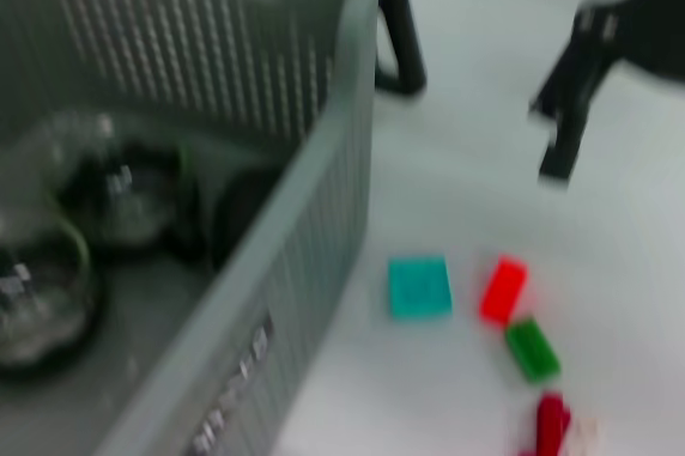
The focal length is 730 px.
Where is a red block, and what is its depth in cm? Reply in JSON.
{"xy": [503, 290], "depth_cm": 38.2}
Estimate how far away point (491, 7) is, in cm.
55.6
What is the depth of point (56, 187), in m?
0.394
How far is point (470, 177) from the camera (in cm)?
44.6
